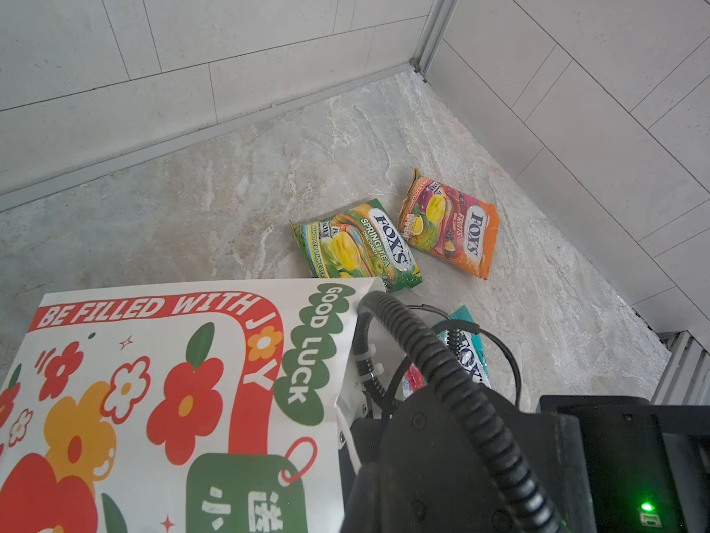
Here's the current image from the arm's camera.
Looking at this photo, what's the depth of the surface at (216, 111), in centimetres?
53.4 cm
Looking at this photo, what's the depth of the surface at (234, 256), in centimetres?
43.7 cm
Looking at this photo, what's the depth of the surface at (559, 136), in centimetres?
61.9 cm
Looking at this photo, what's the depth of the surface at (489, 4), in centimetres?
62.1 cm
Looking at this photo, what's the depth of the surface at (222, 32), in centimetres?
45.9 cm
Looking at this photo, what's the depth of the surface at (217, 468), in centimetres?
15.4 cm
